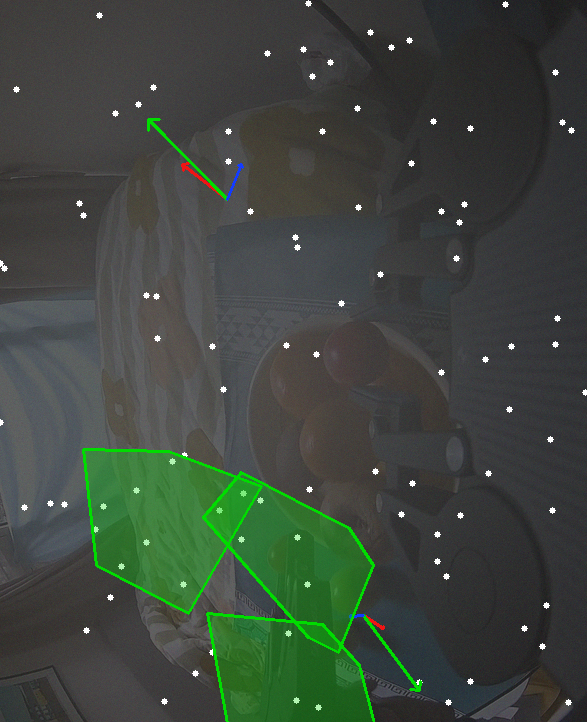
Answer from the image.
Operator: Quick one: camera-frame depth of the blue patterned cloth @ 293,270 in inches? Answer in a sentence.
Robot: The camera is separated from the blue patterned cloth @ 293,270 by 11.2 inches.
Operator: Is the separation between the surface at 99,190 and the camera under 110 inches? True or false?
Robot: True
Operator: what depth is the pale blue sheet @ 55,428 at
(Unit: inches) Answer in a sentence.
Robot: The estimated depth of the pale blue sheet @ 55,428 from the camera is 51.6 inches.
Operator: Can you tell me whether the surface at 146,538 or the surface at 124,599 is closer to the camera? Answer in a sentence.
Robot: Between the surface at 146,538 and the surface at 124,599, the one that comes first in depth is the surface at 146,538.
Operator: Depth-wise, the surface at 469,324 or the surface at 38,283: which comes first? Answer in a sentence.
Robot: The nearer to the camera, of the surface at 469,324 and the surface at 38,283, is the surface at 469,324.
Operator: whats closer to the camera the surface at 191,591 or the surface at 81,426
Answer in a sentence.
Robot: Comparing the surface at 191,591 and the surface at 81,426, the smaller distance from the camera belongs to the surface at 191,591.
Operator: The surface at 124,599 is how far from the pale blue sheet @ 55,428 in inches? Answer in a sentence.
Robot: The pale blue sheet @ 55,428 and the surface at 124,599 are 41.9 inches apart.
